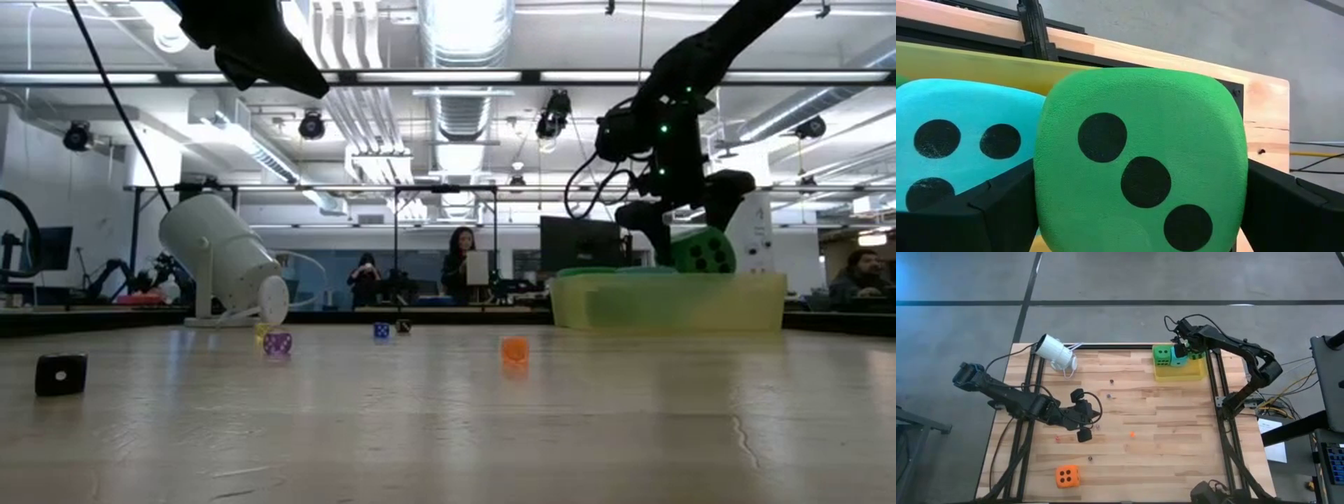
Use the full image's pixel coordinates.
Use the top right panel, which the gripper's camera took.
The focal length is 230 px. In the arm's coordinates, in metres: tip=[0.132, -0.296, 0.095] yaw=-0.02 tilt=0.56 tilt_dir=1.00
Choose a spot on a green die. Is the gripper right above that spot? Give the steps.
Green die: at (1140, 157)
Spot straight below the gripper: (1141, 164)
Offset right in the picture ≈ -0.013 m
Offset up in the picture ≈ 0.005 m
Picture right, in the arm's axes = (cos(yaw), sin(yaw)) = (cos(-0.02), sin(-0.02)) = (1.000, -0.020)
Picture up, in the arm's axes = (-sin(yaw), cos(yaw)) = (0.020, 1.000)
Move = offset right × picture right + offset up × picture up = -0.013 × (1.000, -0.020) + 0.005 × (0.020, 1.000) = (-0.013, 0.005) m
Goal = tip + move = (0.132, -0.296) + (-0.013, 0.005) = (0.119, -0.291) m
Length of the move = √((-0.013)² + 0.005²) = 0.014 m
Lined up (within 0.02 m)? 0.014 < 0.02, so yes
